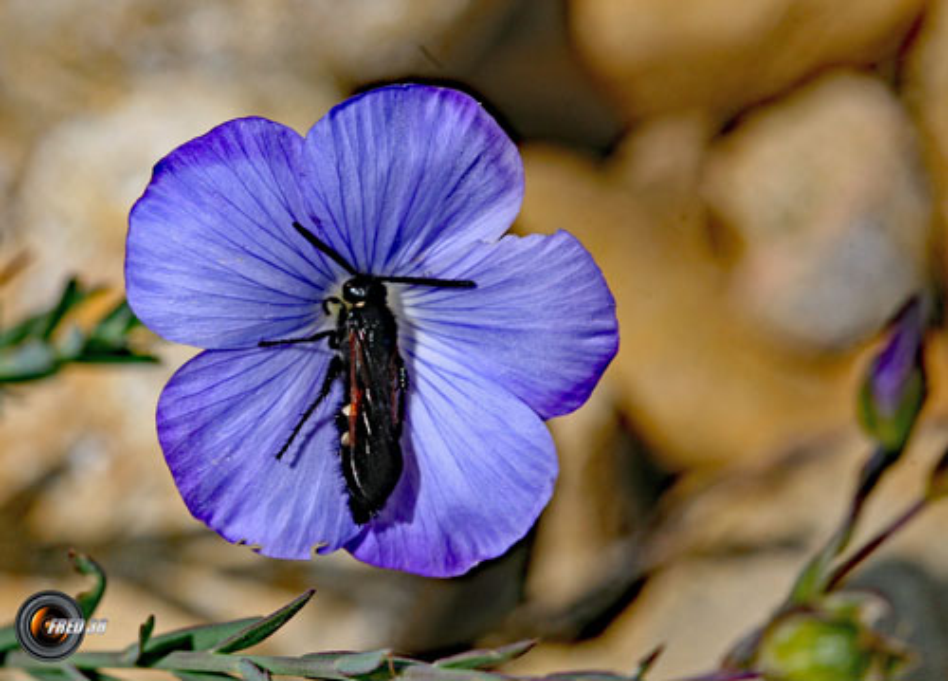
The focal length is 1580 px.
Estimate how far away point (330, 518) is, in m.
0.092
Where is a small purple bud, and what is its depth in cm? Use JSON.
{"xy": [897, 380], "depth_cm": 11.0}
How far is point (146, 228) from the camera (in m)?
0.085
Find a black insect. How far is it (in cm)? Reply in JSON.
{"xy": [363, 382], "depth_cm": 8.9}
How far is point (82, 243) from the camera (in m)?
0.137
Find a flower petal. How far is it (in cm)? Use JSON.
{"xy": [226, 241], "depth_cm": 8.7}
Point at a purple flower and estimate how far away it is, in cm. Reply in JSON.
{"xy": [444, 336], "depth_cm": 9.3}
